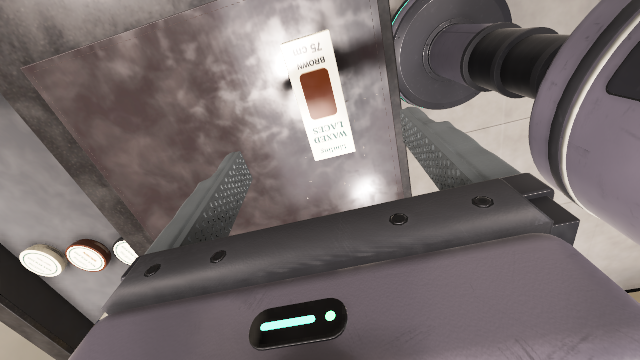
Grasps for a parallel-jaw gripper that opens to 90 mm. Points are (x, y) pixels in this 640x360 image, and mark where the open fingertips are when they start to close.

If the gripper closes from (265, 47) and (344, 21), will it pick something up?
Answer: No

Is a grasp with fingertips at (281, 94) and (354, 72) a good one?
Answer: Yes

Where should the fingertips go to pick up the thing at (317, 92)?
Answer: [[291, 105], [351, 89]]

